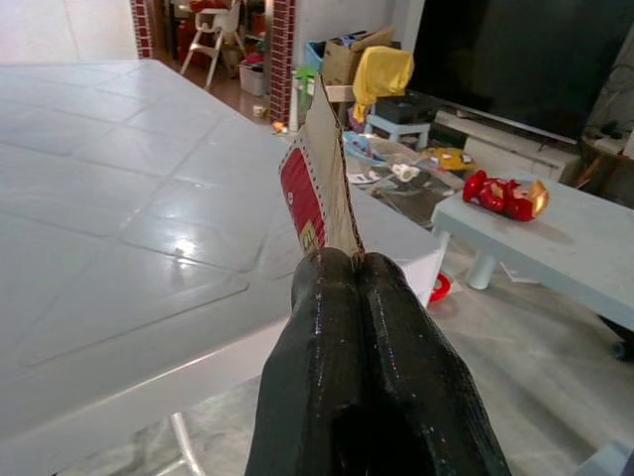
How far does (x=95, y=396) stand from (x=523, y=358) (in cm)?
123.6

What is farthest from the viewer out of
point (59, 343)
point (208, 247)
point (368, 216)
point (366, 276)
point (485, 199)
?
point (485, 199)

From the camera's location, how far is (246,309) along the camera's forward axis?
0.846 ft

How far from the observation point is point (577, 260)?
0.839m

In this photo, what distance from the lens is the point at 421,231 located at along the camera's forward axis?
1.162 ft

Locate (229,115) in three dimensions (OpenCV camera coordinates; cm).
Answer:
(-13.4, -18.2, 59.7)

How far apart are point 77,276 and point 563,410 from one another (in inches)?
46.46

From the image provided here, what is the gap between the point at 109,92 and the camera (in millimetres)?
652

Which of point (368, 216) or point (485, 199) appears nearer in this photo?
point (368, 216)

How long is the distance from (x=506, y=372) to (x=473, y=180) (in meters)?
0.558

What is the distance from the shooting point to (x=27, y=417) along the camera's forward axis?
18.6 cm

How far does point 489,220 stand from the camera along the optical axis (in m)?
0.941

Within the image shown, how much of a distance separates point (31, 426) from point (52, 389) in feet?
0.063

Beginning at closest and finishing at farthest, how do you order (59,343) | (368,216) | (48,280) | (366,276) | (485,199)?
(366,276)
(59,343)
(48,280)
(368,216)
(485,199)

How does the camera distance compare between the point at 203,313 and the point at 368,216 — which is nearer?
the point at 203,313

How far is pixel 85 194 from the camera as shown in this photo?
0.361 metres

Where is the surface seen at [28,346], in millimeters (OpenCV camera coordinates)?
(-159, 59, 219)

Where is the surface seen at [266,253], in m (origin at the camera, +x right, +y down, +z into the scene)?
(-0.041, 0.012, 0.310)

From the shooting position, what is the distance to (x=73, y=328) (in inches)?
9.14

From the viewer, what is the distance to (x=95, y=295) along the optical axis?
25.7 cm

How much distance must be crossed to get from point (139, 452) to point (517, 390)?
942 millimetres

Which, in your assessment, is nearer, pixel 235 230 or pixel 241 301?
pixel 241 301

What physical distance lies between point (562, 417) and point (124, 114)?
1.179 meters
